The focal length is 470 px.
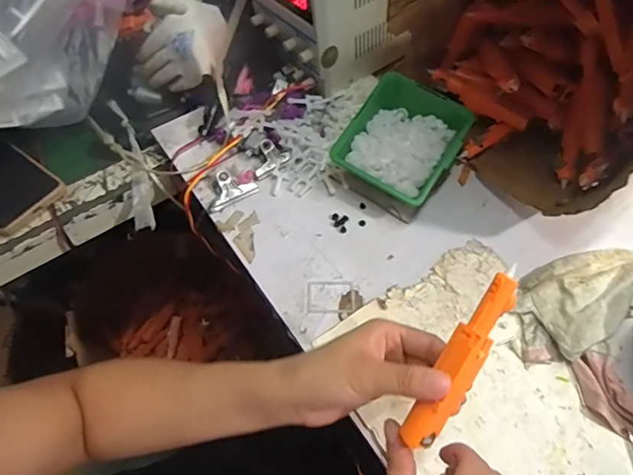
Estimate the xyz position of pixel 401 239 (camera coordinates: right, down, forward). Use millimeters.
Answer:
(89, 2, 489)

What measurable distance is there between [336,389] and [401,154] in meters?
0.273

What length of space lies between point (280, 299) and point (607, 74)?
40.8 cm

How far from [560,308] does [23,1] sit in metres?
0.580

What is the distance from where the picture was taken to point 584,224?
490 mm

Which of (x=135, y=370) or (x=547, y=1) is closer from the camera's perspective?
(x=135, y=370)

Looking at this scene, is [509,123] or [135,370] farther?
[509,123]

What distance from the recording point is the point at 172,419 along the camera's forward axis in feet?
1.159

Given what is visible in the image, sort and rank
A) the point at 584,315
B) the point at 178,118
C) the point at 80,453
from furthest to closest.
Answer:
the point at 178,118 > the point at 584,315 > the point at 80,453

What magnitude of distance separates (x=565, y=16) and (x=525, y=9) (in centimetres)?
4.5

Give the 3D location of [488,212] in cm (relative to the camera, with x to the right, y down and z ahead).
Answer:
(18.6, -2.7, 50.0)

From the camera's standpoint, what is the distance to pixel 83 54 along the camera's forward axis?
1.943 ft

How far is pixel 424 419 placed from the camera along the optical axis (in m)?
0.288

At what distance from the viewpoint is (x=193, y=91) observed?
1.894ft

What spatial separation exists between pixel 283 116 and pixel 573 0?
1.092 feet

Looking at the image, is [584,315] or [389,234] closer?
[584,315]

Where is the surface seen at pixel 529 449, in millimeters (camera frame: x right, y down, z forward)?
(181, 181, 390)

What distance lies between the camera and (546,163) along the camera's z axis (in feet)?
1.649

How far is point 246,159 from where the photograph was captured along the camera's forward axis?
0.530 m

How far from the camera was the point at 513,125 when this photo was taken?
51.1 centimetres

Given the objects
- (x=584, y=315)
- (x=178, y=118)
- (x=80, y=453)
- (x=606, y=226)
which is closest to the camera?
(x=80, y=453)

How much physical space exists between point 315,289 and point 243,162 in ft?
0.548

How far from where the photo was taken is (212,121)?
54.0cm
